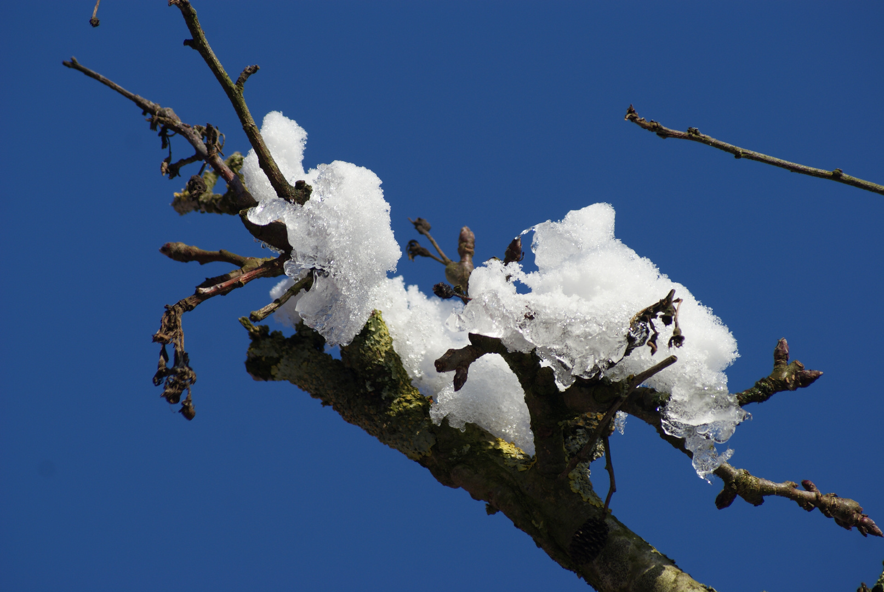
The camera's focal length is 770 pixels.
### Can you tell how far the dark brown branch seen at 180,130 is from the camera?
(A) 452 mm
(B) 98 mm
(C) 211 mm
(D) 46 mm
(C)

### Determine whether the point at 743,484 is located at a distance greater than 470 mm from the camera.
(A) No
(B) Yes
(A)

### What depth does the camera see the point at 358,359 at?
(A) 83 mm
(B) 117 mm
(C) 167 mm
(D) 237 mm
(D)

### Less than 180 mm between the lens and the point at 378,423?
(A) Yes
(B) No
(B)

### What's the distance between the dark brown branch seen at 180,130 and the point at 358,359?
(A) 42 mm
(B) 83 mm
(C) 21 mm
(B)

### please estimate depth for the point at 320,317
(A) 128 mm
(B) 219 mm
(B)

